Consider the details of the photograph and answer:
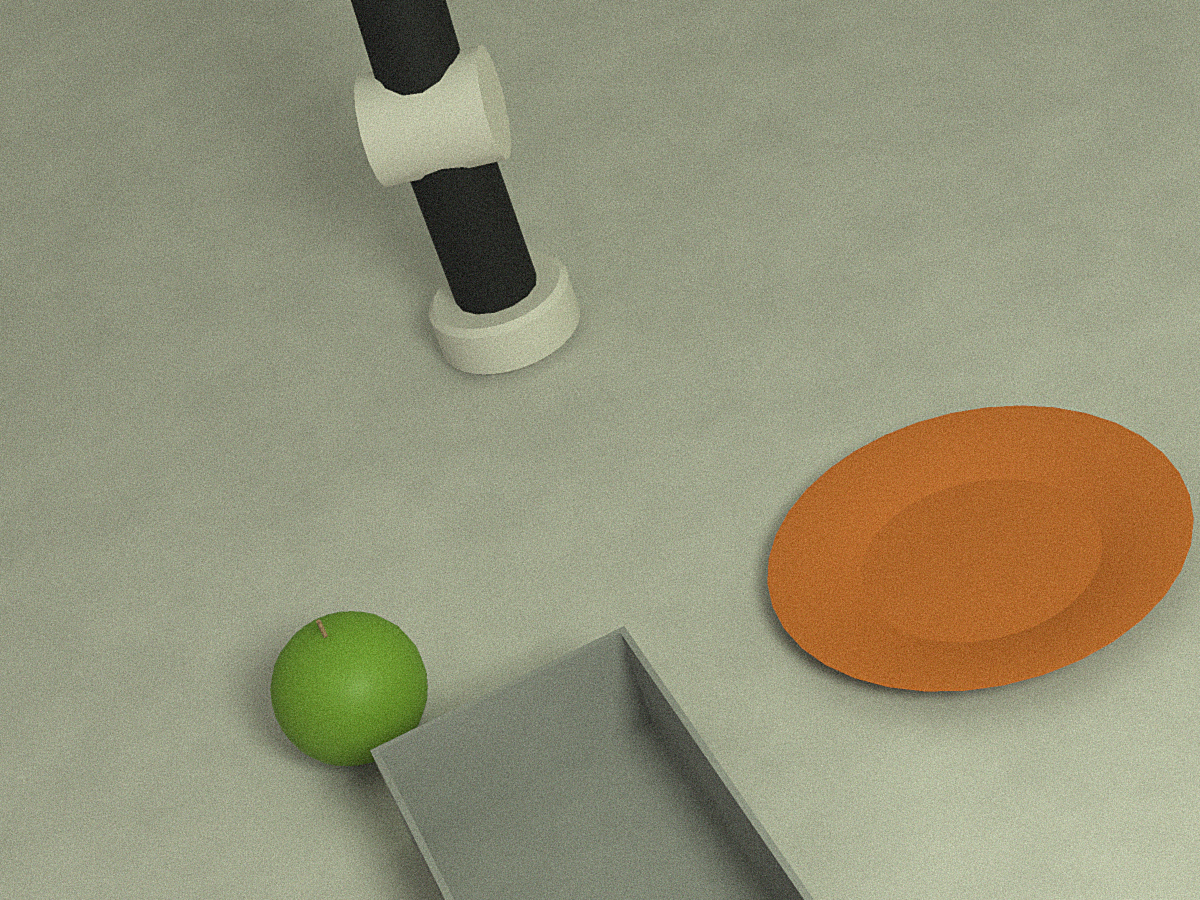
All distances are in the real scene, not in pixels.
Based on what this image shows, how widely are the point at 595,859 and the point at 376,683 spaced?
0.467 ft

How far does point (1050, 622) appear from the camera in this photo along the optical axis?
116.4 centimetres

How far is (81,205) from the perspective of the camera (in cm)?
178.9

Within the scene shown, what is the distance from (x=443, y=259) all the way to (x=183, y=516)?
0.707 ft

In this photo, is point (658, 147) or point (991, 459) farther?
point (658, 147)

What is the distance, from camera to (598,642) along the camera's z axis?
1154 millimetres

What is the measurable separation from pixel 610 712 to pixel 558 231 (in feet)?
1.583

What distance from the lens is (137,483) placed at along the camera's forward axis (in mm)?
1482

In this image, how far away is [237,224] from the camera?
170.2 centimetres

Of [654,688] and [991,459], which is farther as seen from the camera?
[991,459]

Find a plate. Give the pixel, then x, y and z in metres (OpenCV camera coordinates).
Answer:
[980,548], at (0.190, 0.049, 1.222)

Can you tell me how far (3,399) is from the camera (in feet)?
5.258

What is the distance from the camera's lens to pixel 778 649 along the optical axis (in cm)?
121.0

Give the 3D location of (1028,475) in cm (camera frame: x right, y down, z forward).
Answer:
(22.0, 1.3, 125.4)

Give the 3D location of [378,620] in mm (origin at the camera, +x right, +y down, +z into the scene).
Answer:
(-110, 84, 1212)

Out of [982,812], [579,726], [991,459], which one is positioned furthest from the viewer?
[991,459]

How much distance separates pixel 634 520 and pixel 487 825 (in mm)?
223

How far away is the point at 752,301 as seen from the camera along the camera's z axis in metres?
1.455
